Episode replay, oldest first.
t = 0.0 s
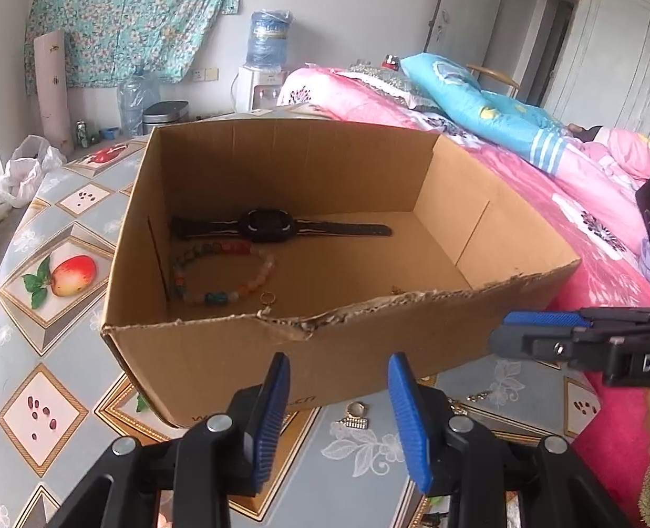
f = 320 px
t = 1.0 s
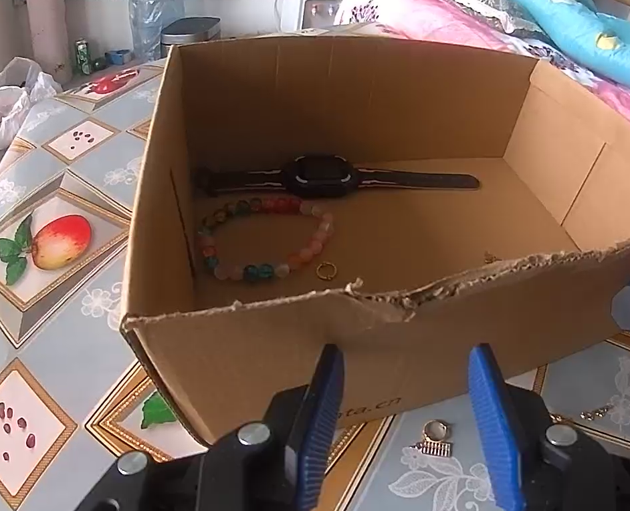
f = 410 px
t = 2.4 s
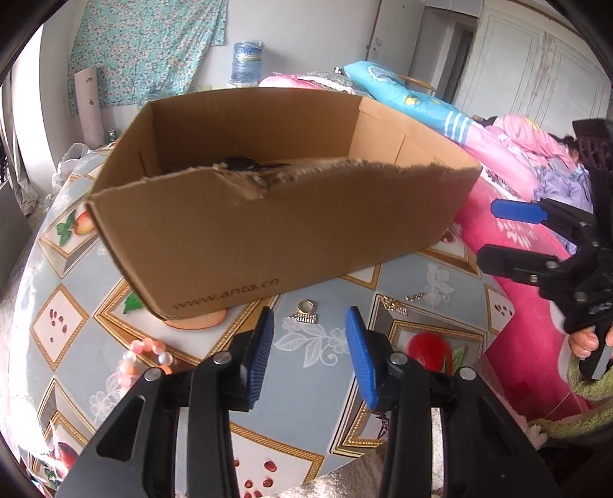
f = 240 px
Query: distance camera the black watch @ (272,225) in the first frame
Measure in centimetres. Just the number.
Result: 31.1
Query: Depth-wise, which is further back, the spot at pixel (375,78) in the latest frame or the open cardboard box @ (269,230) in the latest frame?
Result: spot at pixel (375,78) in the latest frame
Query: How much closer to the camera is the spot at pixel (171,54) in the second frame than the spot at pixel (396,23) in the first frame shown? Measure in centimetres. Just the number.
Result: 168.8
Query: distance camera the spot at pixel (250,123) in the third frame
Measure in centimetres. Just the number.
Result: 26.2
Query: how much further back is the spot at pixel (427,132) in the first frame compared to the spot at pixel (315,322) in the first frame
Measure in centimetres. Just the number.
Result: 20.2
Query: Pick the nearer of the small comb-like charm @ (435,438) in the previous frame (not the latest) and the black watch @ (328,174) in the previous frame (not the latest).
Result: small comb-like charm
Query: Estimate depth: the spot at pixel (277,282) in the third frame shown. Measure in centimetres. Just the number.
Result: 16.6
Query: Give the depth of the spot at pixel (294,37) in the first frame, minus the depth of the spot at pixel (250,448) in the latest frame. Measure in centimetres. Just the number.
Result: 164.3
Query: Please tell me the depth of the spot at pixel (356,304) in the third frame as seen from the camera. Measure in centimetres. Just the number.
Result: 18.7
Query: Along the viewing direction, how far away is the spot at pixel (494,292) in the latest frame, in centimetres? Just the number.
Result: 21.9
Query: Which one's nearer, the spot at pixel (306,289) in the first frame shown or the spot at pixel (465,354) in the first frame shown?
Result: spot at pixel (465,354) in the first frame shown
